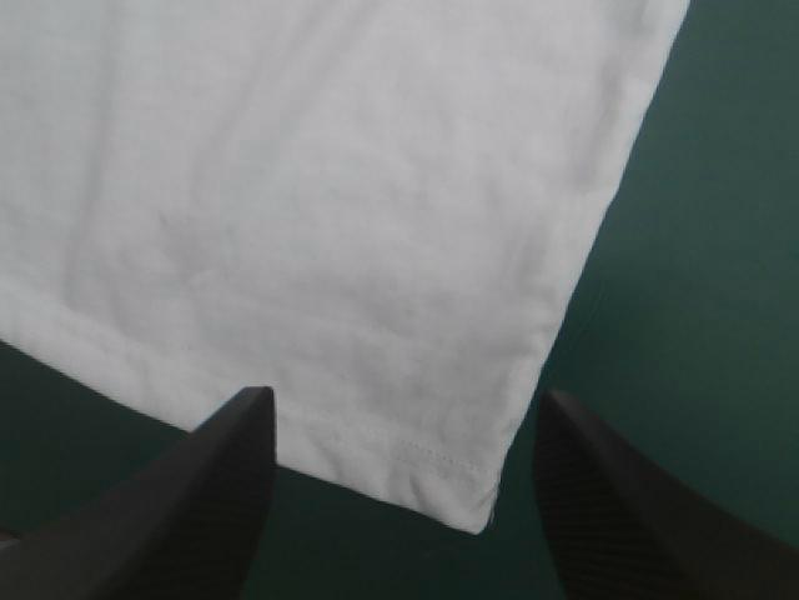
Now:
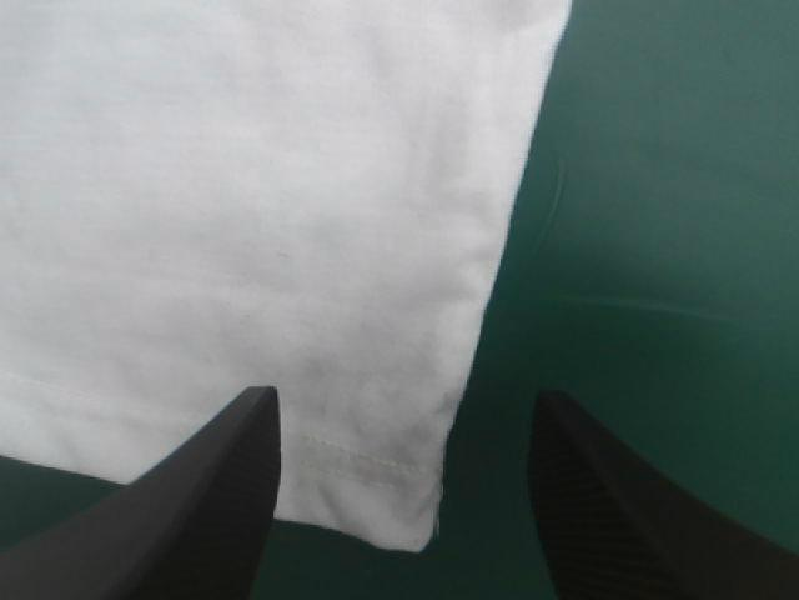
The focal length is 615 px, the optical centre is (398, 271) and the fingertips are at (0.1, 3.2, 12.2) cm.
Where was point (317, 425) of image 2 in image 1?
[413, 432]
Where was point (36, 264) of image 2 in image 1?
[237, 297]
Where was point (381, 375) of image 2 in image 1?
[464, 401]
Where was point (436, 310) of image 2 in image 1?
[509, 361]
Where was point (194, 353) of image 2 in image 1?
[333, 371]
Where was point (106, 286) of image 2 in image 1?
[282, 318]
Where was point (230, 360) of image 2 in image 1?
[358, 379]
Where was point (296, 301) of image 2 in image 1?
[412, 344]
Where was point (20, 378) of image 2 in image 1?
[204, 373]
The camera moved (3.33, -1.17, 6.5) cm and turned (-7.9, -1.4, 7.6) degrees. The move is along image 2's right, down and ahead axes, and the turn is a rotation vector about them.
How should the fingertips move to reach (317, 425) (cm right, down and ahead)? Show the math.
In image 1: (413, 432)
Lens distortion: small
Corrected for the turn = (413, 432) rotated by (7.9, 1.4, -7.6) degrees = (443, 340)
Disparity in x = 443 - 317 = 126 px
Pixels from centre = 443 - 398 = 45 px
Depth = (focal length · move right - pixels from centre · move ahead) / disparity = (615 · 3.33 - 45 · 6.5) / 126 = (2047.95 - 292.5) / 126 = 1755.45 / 126 = 13.9 cm
Right of the camera = (x - centre x) · depth / focal length = (317 - 398) · 13.9 / 615 = -1.8 cm
Down from the camera = (y - centre y) · depth / focal length = (425 - 271) · 13.9 / 615 = 3.5 cm
From the fingertips = (right, down, depth) - fingertips = (-1.8, 3.5, 13.9) - (0.1, 3.2, 12.2) = (-1.9, 0.3, 1.7) cm
Is that point where the fingertips would close? no
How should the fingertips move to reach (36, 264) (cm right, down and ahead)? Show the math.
In image 1: (237, 297)
Lens distortion: small
Corrected for the turn = (237, 297) rotated by (7.9, 1.4, -7.6) degrees = (252, 232)
Disparity in x = 252 - 36 = 216 px
Pixels from centre = 252 - 398 = -146 px
Depth = (focal length · move right - pixels from centre · move ahead) / disparity = (615 · 3.33 - (-146) · 6.5) / 216 = (2047.95 - (-949)) / 216 = 2996.95 / 216 = 13.9 cm
Right of the camera = (x - centre x) · depth / focal length = (36 - 398) · 13.9 / 615 = -8.2 cm
Down from the camera = (y - centre y) · depth / focal length = (264 - 271) · 13.9 / 615 = -0.2 cm
From the fingertips = (right, down, depth) - fingertips = (-8.2, -0.2, 13.9) - (0.1, 3.2, 12.2) = (-8.3, -3.4, 1.7) cm
Is that point where the fingertips would close? no
